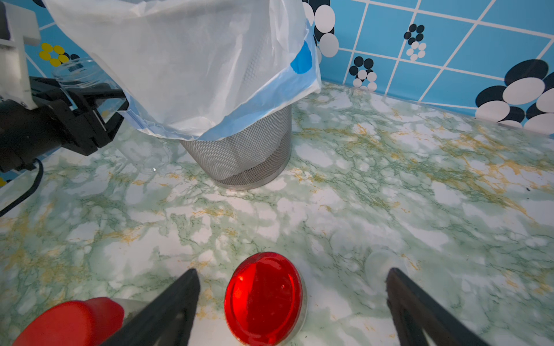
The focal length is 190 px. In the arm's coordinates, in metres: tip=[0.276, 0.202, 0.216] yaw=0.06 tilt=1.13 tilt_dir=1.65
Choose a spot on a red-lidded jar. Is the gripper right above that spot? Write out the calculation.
Red-lidded jar: pixel (265, 299)
Where the gripper would land: (292, 299)
Offset right in the image ~ -0.021 m
Offset up in the image ~ -0.001 m
Image right, in the arm's axes = (cos(yaw), sin(yaw)) = (cos(0.06), sin(0.06)) = (0.998, 0.060)
Image up, in the arm's axes = (-sin(yaw), cos(yaw)) = (-0.060, 0.998)
Move = offset right * image right + offset up * image up = -0.021 * (0.998, 0.060) + (-0.001) * (-0.060, 0.998) = (-0.021, -0.002) m
Target = tip + move = (0.276, 0.202) + (-0.021, -0.002) = (0.255, 0.200) m
Length of the move = sqrt((-0.021)**2 + (-0.002)**2) = 0.021 m
Lined up (within 0.02 m)? 0.021 >= 0.02, so no
